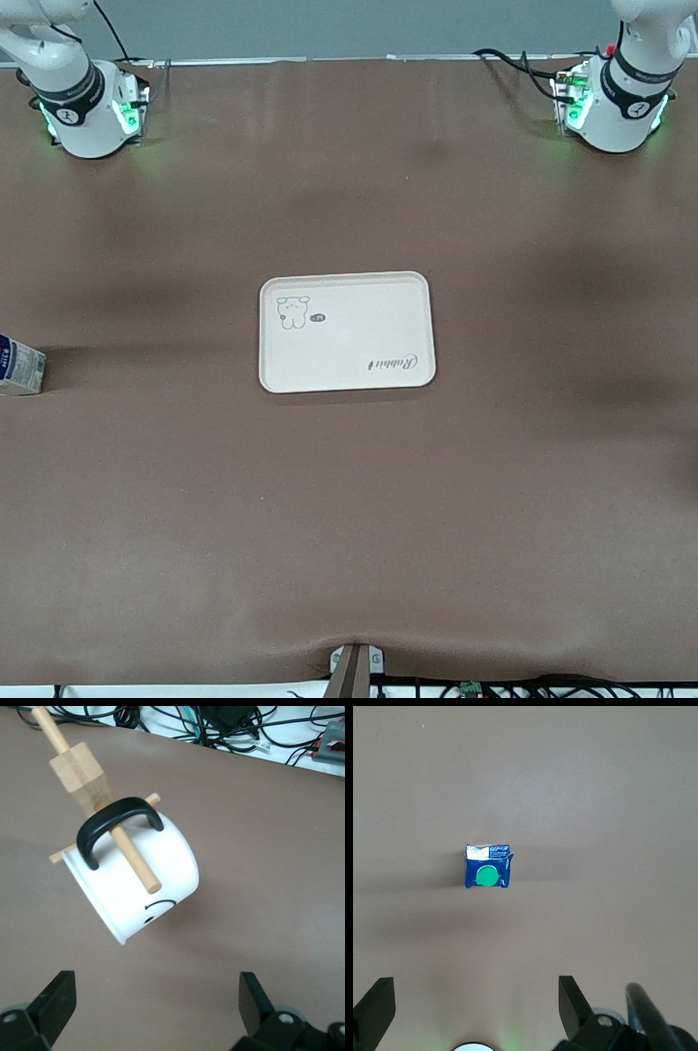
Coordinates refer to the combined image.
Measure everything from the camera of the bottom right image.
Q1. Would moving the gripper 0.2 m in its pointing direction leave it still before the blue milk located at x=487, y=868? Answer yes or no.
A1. yes

